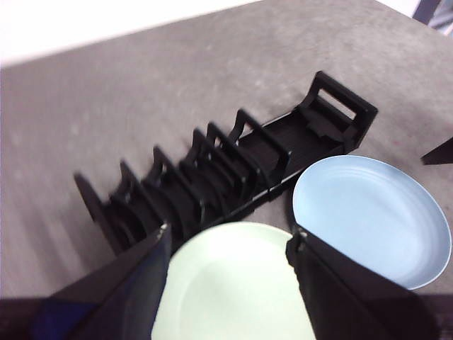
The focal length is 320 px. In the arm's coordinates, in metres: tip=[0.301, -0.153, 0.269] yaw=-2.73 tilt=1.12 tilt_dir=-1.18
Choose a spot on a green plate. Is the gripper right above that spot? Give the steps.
Green plate: pixel (233, 282)
Spot straight below the gripper: below the image
Gap right in the image ≈ 0.008 m
Gap up in the image ≈ 0.103 m
Image right, in the arm's axes = (cos(yaw), sin(yaw)) = (cos(-2.73), sin(-2.73)) = (-0.916, -0.400)
Image up, in the arm's axes = (-sin(yaw), cos(yaw)) = (0.400, -0.916)
Move = gap right · image right + gap up · image up = 0.008 · (-0.916, -0.400) + 0.103 · (0.400, -0.916) = (0.034, -0.098) m
Goal = tip + move = (0.301, -0.153) + (0.034, -0.098) = (0.335, -0.251) m
Length of the move = √(0.034² + (-0.098)²) = 0.104 m
Lined up (within 0.02 m)? 0.104 ≥ 0.02, so no
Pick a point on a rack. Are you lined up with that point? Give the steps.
Rack: pixel (226, 166)
Spot straight below the gripper: below the image
Gap right in the image ≈ -0.002 m
Gap up in the image ≈ 0.226 m
Image right, in the arm's axes = (cos(yaw), sin(yaw)) = (cos(-2.73), sin(-2.73)) = (-0.916, -0.400)
Image up, in the arm's axes = (-sin(yaw), cos(yaw)) = (0.400, -0.916)
Move = gap right · image right + gap up · image up = -0.002 · (-0.916, -0.400) + 0.226 · (0.400, -0.916) = (0.092, -0.206) m
Goal = tip + move = (0.301, -0.153) + (0.092, -0.206) = (0.393, -0.359) m
Length of the move = √(0.092² + (-0.206)²) = 0.226 m
Lined up (within 0.02 m)? 0.226 ≥ 0.02, so no
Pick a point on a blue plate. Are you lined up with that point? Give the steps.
Blue plate: pixel (372, 216)
Spot straight below the gripper: below the image
Gap right in the image ≈ 0.206 m
Gap up in the image ≈ 0.204 m
Image right, in the arm's axes = (cos(yaw), sin(yaw)) = (cos(-2.73), sin(-2.73)) = (-0.916, -0.400)
Image up, in the arm's axes = (-sin(yaw), cos(yaw)) = (0.400, -0.916)
Move = gap right · image right + gap up · image up = 0.206 · (-0.916, -0.400) + 0.204 · (0.400, -0.916) = (-0.107, -0.269) m
Goal = tip + move = (0.301, -0.153) + (-0.107, -0.269) = (0.194, -0.422) m
Length of the move = √((-0.107)² + (-0.269)²) = 0.289 m
Lined up (within 0.02 m)? 0.289 ≥ 0.02, so no
